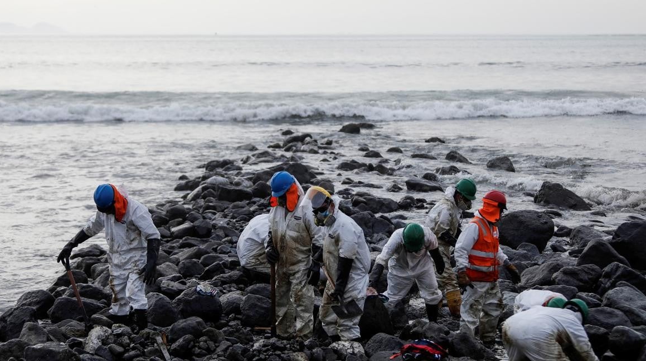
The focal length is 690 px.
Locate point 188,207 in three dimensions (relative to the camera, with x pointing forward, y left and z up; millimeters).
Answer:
(15396, 3019, -605)

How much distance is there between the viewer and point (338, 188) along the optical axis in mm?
17217

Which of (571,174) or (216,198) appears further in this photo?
(571,174)

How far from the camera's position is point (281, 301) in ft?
26.8

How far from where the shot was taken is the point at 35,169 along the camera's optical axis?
66.7 feet

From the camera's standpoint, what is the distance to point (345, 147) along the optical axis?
24.3 metres

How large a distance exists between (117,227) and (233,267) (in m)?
2.79

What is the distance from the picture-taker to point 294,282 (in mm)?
7958

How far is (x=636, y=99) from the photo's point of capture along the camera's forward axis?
35.3m

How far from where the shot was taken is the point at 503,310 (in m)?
8.37

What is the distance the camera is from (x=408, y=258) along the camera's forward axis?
8721 millimetres

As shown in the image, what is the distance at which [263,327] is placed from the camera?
27.7ft

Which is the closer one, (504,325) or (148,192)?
(504,325)

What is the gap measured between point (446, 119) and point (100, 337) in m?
27.5

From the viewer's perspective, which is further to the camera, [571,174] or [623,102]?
[623,102]

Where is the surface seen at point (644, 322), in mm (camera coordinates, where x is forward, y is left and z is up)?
(7935, -3716, -1642)

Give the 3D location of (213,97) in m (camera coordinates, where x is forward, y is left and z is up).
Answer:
(39.56, 6.32, 4.79)

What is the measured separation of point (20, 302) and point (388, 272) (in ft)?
16.4

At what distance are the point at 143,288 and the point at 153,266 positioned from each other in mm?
467

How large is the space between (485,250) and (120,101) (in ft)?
109

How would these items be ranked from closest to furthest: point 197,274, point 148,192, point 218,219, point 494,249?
point 494,249
point 197,274
point 218,219
point 148,192

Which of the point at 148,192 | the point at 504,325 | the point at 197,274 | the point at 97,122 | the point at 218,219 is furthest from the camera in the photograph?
the point at 97,122

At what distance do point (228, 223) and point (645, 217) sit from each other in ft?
28.7
